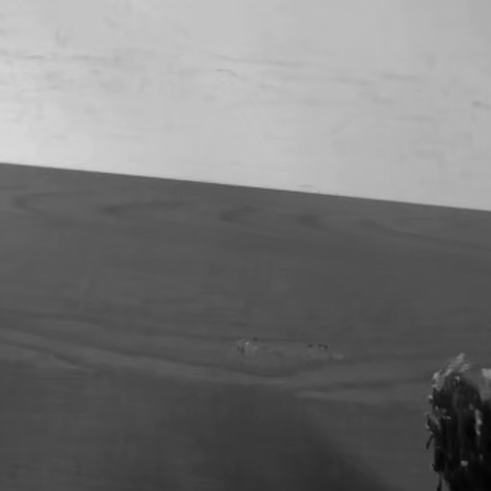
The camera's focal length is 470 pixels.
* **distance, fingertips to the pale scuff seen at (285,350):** 276 mm.
